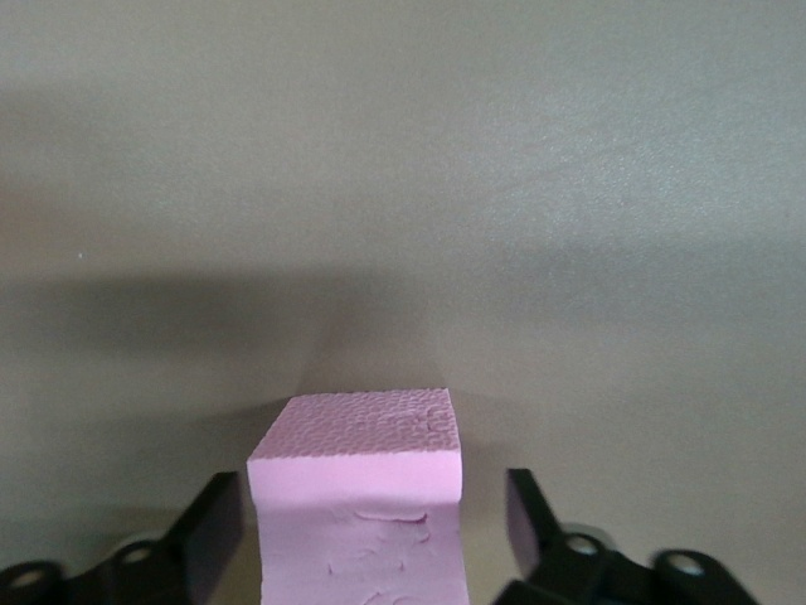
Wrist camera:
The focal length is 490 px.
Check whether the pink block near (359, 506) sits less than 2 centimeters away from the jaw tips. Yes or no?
No.
